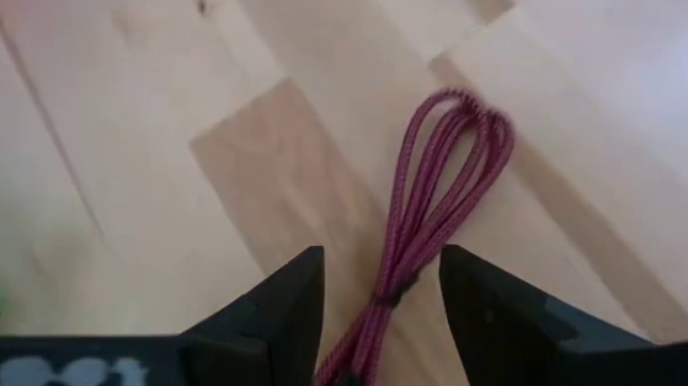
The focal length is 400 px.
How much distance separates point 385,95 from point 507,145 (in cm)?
4.6

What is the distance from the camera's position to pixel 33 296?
14.2 cm

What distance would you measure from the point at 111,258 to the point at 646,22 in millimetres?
212

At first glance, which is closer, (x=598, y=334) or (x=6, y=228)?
(x=598, y=334)

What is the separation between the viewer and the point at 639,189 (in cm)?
13.0

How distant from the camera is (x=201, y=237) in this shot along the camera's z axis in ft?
0.462

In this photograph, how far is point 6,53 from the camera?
0.552ft

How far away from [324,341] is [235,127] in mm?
83

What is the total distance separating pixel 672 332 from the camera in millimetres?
119

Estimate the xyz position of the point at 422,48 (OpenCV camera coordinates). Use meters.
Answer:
(0.030, -0.054, 0.149)

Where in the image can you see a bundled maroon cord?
[427,203]

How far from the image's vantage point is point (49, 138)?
0.514 ft

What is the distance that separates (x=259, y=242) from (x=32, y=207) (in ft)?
0.294

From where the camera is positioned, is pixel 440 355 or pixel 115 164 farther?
pixel 115 164

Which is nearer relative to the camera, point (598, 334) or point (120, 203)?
point (598, 334)

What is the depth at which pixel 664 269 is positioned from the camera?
0.123 m

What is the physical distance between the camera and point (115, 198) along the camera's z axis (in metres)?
0.148

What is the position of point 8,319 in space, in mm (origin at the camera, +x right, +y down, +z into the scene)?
(-119, 45, 141)
